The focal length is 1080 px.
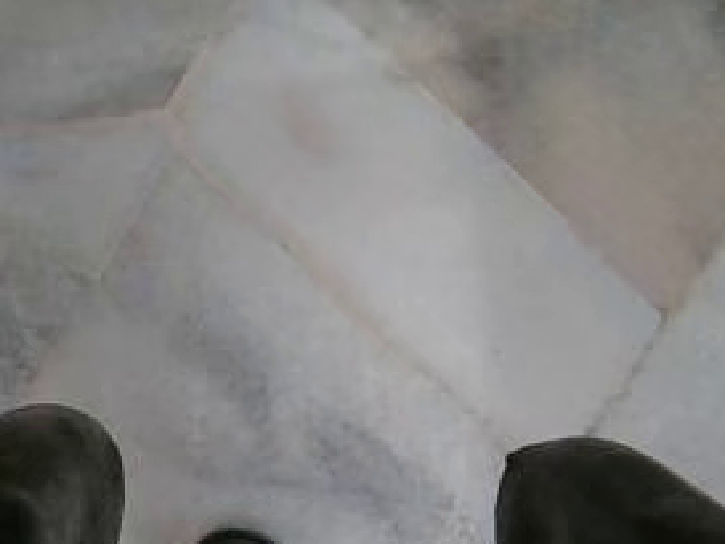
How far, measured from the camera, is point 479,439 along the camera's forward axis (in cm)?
63.3

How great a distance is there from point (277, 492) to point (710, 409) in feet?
0.847

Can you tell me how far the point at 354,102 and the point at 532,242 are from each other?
5.28 inches

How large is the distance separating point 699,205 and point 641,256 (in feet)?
0.148

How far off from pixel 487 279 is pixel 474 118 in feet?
0.316

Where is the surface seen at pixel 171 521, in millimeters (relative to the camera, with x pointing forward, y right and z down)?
(613, -114, 148)

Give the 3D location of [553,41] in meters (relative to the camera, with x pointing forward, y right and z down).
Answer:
(0.667, 0.109, -0.134)

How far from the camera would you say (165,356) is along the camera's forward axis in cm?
62.5

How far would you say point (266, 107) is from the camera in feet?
2.132

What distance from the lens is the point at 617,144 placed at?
0.662m

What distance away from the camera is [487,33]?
66.5 cm

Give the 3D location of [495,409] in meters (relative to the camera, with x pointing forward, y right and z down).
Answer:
(0.636, 0.076, 0.082)

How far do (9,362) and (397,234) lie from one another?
0.800 feet

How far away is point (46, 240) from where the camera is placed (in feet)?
2.062

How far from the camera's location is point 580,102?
0.664 m

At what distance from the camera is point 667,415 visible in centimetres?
64.4

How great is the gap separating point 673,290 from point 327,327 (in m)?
0.203

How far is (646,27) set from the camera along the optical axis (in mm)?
672
